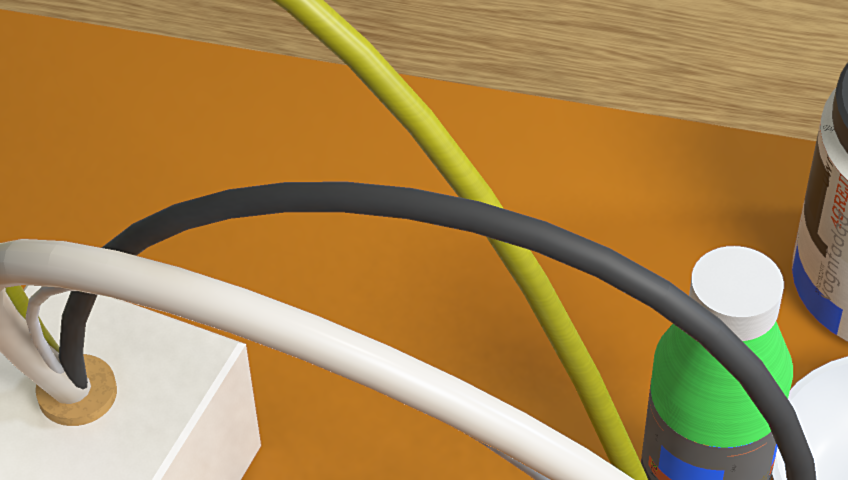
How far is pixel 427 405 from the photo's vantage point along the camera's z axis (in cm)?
55.3

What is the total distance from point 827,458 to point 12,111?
0.408 meters

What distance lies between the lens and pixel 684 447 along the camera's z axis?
666 mm

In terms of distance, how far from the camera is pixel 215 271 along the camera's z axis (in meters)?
0.832

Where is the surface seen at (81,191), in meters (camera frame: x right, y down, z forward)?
(-0.155, -0.022, 0.864)

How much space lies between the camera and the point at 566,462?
56.7 cm

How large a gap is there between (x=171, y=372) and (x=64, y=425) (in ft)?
0.143

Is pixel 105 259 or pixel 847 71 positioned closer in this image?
pixel 105 259

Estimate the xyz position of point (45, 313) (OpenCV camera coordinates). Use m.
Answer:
(-0.144, 0.028, 0.727)

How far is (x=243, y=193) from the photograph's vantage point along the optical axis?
546 millimetres

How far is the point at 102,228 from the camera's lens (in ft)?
2.786

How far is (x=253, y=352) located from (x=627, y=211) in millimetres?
179

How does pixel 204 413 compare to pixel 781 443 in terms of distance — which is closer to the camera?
pixel 781 443

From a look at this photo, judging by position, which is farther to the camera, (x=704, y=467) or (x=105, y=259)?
(x=704, y=467)

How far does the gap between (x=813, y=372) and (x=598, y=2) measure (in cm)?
111.9

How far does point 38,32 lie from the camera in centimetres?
93.2

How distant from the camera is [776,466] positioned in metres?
0.727
